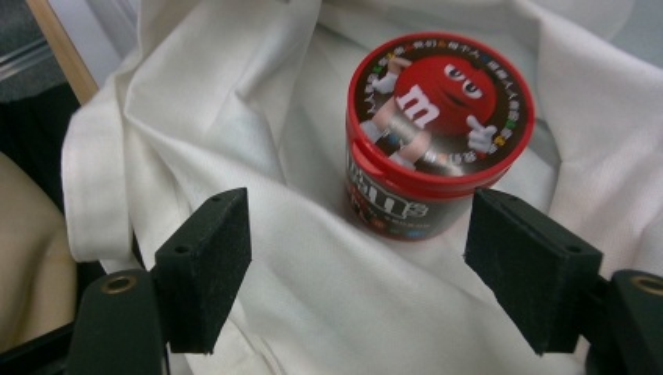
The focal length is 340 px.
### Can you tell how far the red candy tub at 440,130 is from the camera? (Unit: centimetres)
11.0

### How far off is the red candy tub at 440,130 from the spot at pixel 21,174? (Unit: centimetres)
32.9

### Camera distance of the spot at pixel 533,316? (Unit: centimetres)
7.1

